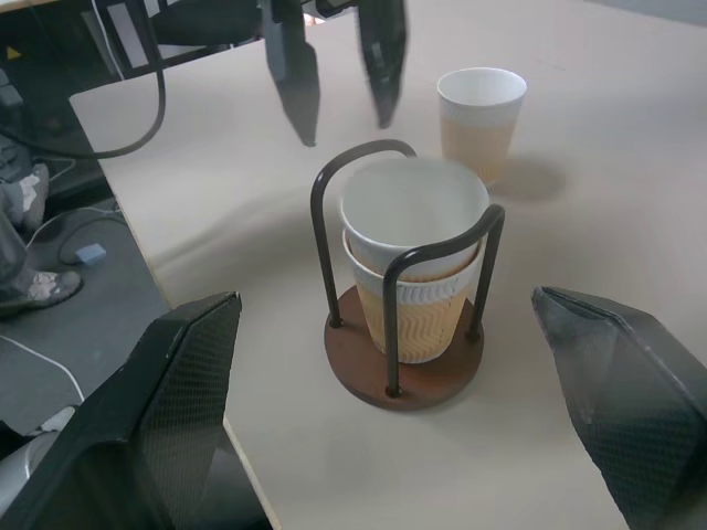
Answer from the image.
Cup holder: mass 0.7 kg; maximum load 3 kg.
The spot at 523,88 and the spot at 584,337: distance in m?
Answer:
0.331
Along the viewing direction, how far away is the spot at 53,304 in m?
Answer:
1.368
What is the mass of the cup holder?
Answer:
The mass of the cup holder is 0.7 kg.
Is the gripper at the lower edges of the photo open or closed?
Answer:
The gripper is open.
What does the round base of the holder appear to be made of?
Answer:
The round base appears to be made of wood.
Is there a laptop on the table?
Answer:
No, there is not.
Any idea how far the spot at 197,446 is from the spot at 53,304 in m?
Answer:
1.588
How distant is the loose paper cup at 479,119 from the spot at 462,283 in m?
Answer:
0.190
